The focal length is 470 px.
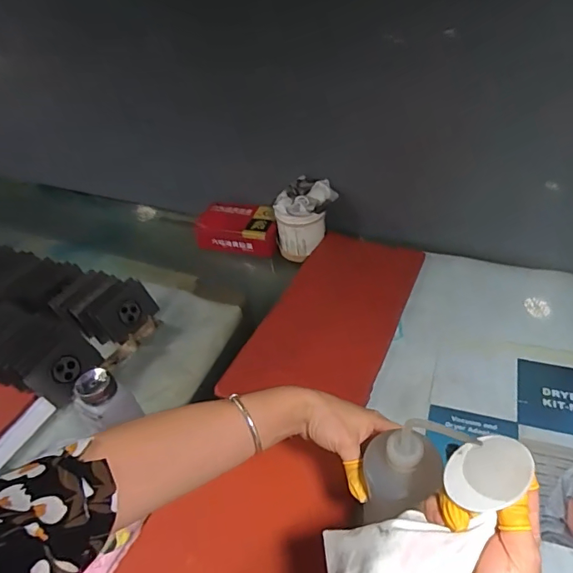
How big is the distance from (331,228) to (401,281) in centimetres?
21.9

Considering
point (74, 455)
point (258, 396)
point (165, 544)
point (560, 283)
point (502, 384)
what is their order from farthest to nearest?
point (560, 283)
point (502, 384)
point (165, 544)
point (258, 396)
point (74, 455)

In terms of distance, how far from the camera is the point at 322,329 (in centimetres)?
72.1

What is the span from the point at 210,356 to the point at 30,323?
0.257 m

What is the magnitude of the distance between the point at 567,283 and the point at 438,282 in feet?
0.729

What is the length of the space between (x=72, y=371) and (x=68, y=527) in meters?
0.378

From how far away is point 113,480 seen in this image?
1.240 ft

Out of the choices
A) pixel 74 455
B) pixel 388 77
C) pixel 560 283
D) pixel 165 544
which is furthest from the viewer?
pixel 388 77

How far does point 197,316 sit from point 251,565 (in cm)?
44.1

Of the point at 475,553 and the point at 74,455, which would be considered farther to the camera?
the point at 74,455

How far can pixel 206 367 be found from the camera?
0.766m

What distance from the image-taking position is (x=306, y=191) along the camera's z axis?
921mm

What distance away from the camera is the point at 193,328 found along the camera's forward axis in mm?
827

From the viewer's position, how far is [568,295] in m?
0.731

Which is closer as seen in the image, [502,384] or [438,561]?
[438,561]

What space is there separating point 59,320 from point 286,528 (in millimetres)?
450

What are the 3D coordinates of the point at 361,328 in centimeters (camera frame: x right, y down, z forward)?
(12.0, 6.4, 71.0)

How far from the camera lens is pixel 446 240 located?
0.883 m

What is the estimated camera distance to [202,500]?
542 millimetres

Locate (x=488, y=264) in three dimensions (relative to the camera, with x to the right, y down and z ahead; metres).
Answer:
(0.383, -0.042, 0.840)

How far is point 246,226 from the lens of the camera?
963 mm

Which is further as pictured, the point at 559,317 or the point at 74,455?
the point at 559,317

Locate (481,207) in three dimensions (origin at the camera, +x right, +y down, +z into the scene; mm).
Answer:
(372, -149, 846)
